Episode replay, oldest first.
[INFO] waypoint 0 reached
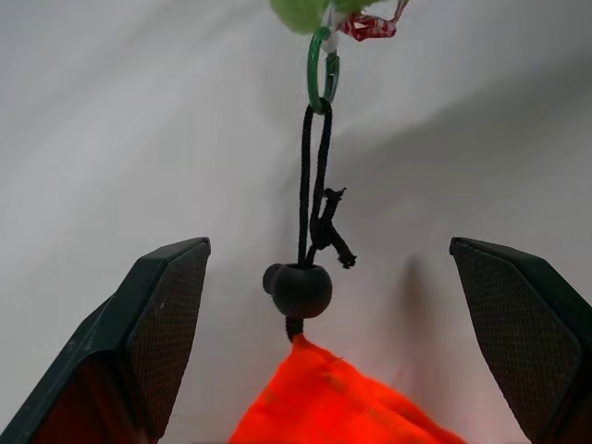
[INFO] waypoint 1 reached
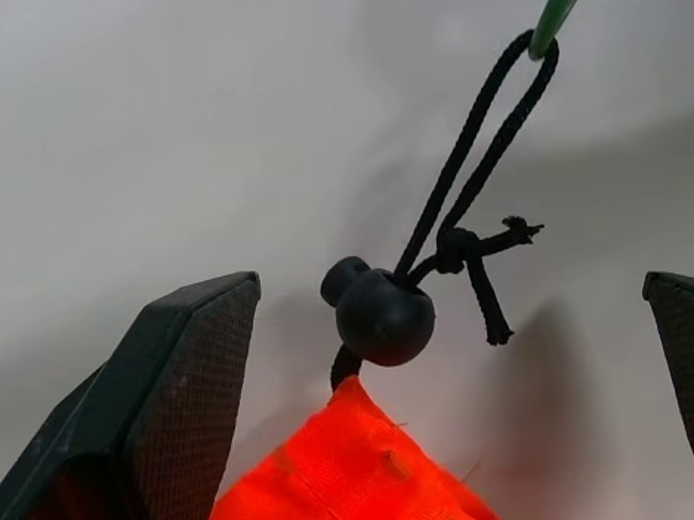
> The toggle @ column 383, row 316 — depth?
3.8 in
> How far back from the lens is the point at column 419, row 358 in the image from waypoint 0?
4.4 in
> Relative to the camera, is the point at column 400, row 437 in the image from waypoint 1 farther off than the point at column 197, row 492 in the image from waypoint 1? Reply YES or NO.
YES
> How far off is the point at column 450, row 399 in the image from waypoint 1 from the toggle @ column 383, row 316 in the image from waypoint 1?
1.3 in
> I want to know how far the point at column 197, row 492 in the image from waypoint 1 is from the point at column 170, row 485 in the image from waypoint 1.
0.3 in
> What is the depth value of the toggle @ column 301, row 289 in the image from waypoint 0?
4.0 in
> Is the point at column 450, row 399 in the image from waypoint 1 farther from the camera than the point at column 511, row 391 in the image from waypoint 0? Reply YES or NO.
YES
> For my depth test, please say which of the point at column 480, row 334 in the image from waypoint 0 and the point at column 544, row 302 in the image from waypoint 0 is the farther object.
The point at column 480, row 334 in the image from waypoint 0
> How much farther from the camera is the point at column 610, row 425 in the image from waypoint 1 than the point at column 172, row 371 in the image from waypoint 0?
1.6 in
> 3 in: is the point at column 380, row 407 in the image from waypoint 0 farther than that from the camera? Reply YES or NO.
YES
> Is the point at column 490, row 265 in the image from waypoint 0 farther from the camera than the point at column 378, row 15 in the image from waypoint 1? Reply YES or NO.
NO
